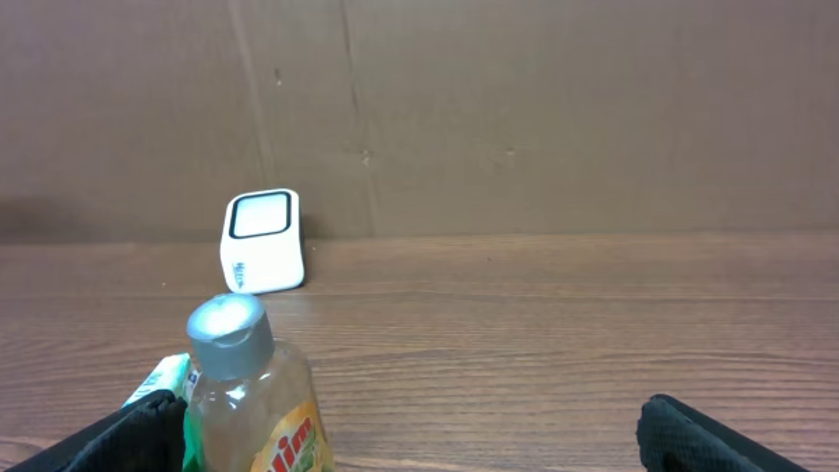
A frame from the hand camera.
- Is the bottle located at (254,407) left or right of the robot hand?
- left
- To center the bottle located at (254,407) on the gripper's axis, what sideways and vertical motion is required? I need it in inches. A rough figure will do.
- left 3 inches, down 3 inches
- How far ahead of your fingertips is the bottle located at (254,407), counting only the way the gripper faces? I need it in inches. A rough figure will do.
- 3 inches
